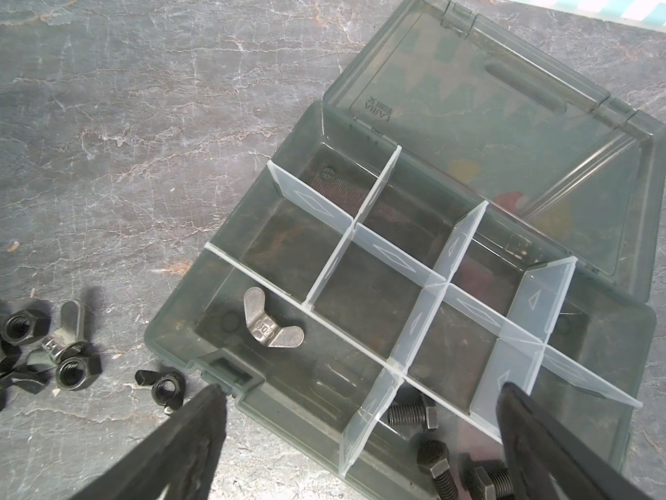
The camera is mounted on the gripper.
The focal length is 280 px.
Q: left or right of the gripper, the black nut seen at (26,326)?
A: left
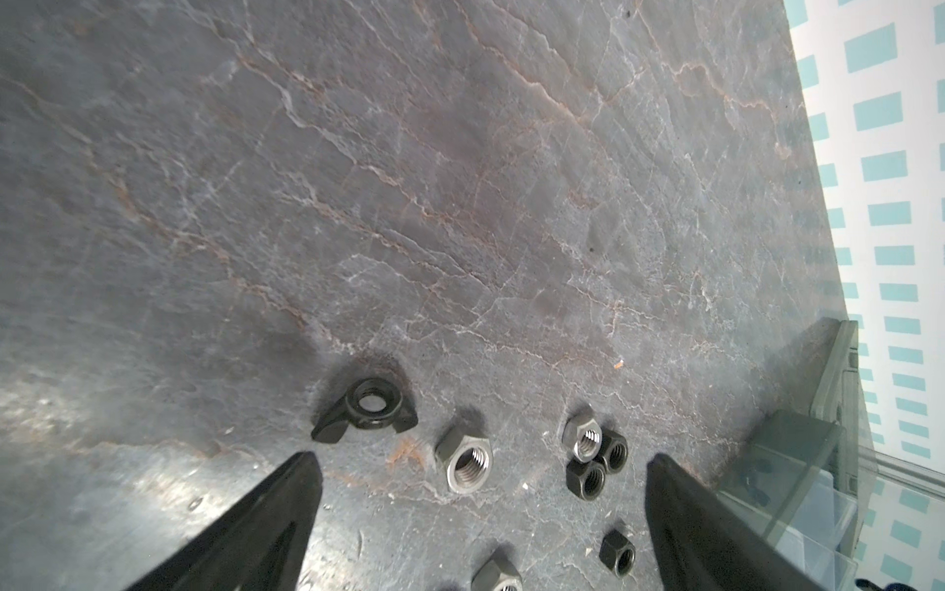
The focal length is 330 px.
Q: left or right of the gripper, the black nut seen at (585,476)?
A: right
